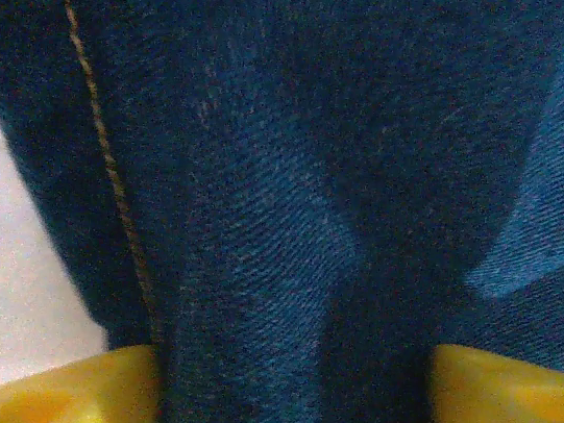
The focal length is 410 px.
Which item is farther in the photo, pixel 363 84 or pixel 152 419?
pixel 152 419

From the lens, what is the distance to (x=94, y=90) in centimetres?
7.0

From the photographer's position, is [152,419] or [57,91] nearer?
[57,91]

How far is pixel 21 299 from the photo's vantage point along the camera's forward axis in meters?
0.084

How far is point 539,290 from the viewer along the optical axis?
89mm

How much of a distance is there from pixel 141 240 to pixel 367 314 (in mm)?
47

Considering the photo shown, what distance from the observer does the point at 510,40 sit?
73 mm

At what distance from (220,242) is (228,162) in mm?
13

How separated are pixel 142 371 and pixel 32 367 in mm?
31

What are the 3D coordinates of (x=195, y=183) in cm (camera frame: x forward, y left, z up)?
(6.9, 1.4, 0.5)

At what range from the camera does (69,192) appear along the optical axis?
0.240 feet

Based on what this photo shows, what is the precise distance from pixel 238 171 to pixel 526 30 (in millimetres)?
59

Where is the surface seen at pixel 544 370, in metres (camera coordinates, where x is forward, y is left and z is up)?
(0.074, -0.049, -0.029)

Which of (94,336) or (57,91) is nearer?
(57,91)

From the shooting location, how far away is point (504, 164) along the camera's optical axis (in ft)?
0.256

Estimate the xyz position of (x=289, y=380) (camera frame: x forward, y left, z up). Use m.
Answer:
(0.075, -0.001, -0.031)

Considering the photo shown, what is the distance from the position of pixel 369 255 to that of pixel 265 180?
0.094 feet

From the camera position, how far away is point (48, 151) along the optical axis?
7.0 cm

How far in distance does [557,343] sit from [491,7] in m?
0.072

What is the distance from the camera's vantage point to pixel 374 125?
0.073 m

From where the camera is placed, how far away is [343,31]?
0.069m
